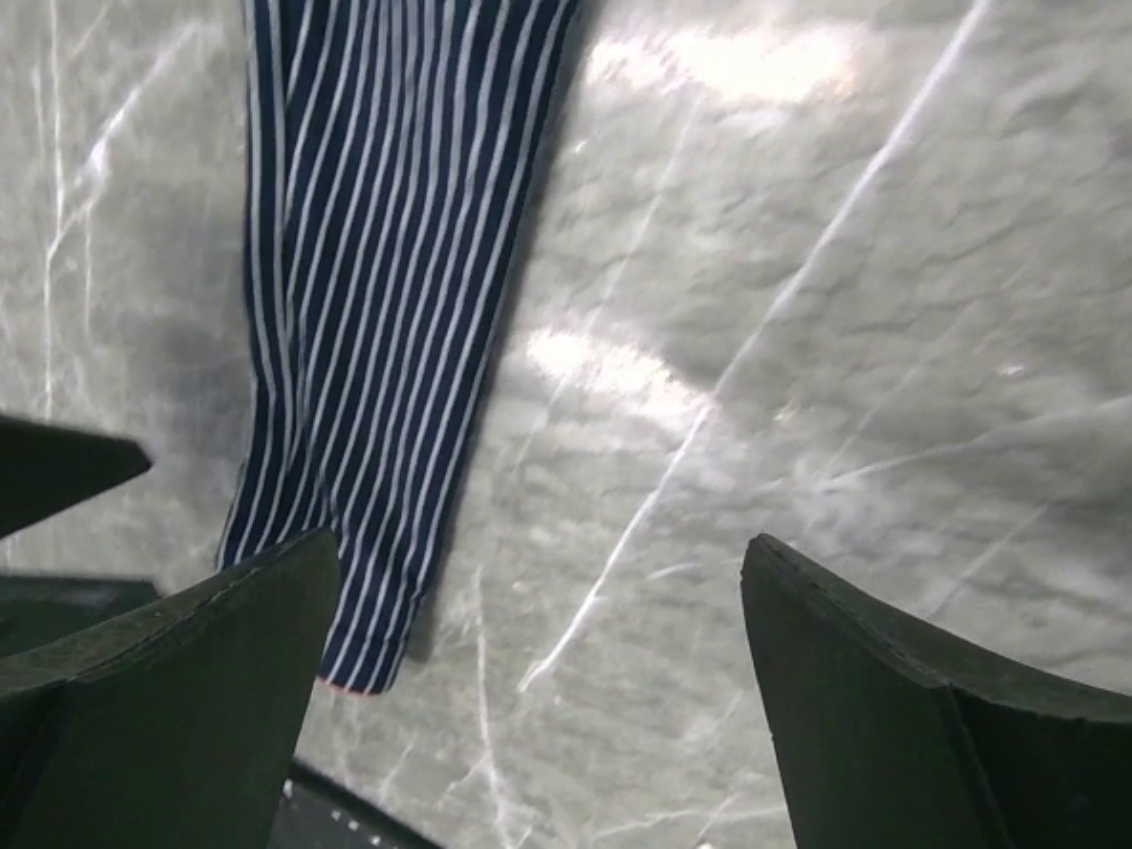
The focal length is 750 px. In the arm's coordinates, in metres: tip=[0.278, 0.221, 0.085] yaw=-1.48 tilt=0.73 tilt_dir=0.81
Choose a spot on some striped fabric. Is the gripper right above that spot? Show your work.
Striped fabric: at (400, 109)
Where the gripper would land: (678, 445)
Offset right in the image ≈ -0.084 m
Offset up in the image ≈ 0.088 m
Image right, in the arm's axes = (cos(yaw), sin(yaw)) = (cos(-1.48), sin(-1.48)) = (0.091, -0.996)
Image up, in the arm's axes = (-sin(yaw), cos(yaw)) = (0.996, 0.091)
Move = offset right * image right + offset up * image up = -0.084 * (0.091, -0.996) + 0.088 * (0.996, 0.091) = (0.080, 0.092) m
Goal = tip + move = (0.278, 0.221) + (0.080, 0.092) = (0.358, 0.313) m
Distance to move = sqrt(0.080^2 + 0.092^2) = 0.122 m
Lined up (within 0.02 m)? 0.122 >= 0.02, so no
